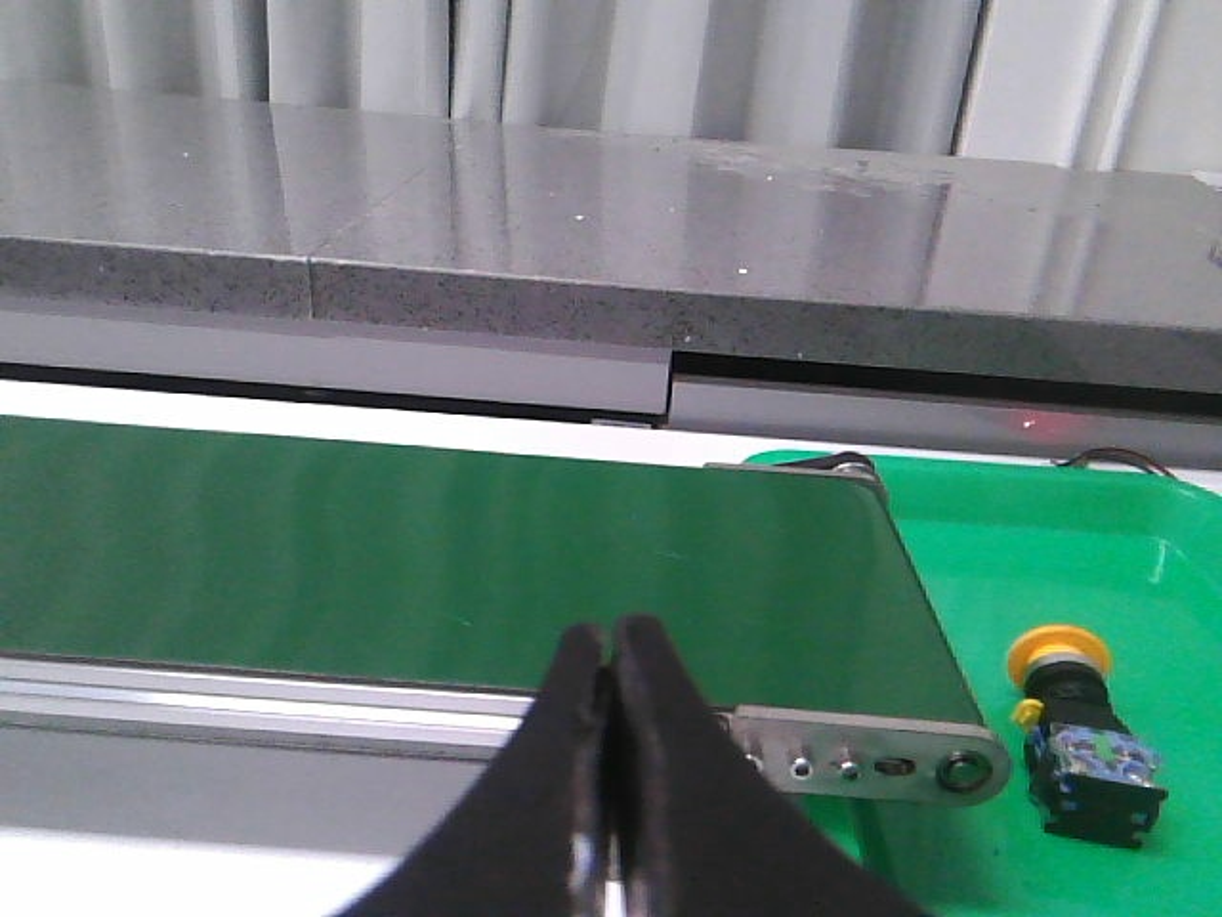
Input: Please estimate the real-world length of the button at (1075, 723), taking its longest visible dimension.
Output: 3.3 inches
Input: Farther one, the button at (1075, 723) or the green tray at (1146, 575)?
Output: the green tray
